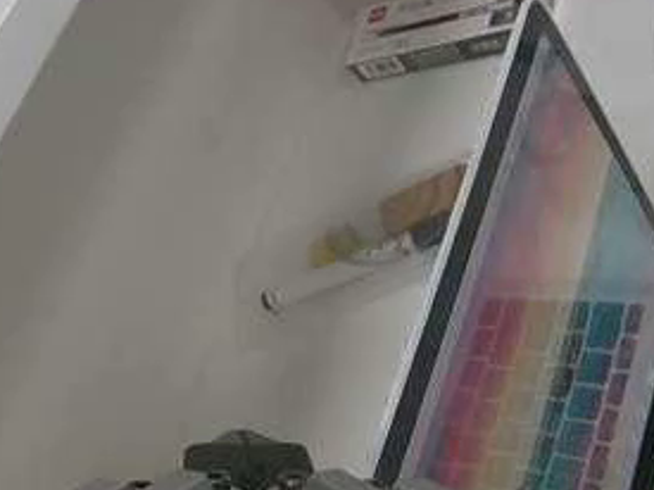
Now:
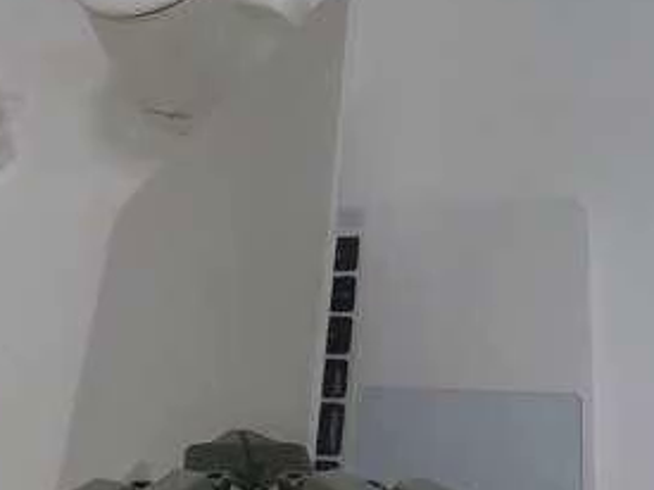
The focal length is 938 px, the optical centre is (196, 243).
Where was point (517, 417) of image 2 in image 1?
out of view
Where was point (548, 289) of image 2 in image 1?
out of view
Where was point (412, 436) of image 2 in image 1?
out of view
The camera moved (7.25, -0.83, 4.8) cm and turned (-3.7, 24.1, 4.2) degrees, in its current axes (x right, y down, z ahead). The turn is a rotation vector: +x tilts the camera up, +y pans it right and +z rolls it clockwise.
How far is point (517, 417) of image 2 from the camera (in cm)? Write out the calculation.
Same point in image 1: out of view, so can't triangulate
Estimated depth ≈ 34.9 cm
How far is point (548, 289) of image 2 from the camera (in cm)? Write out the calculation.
Same point in image 1: out of view, so can't triangulate
Estimated depth ≈ 36.8 cm
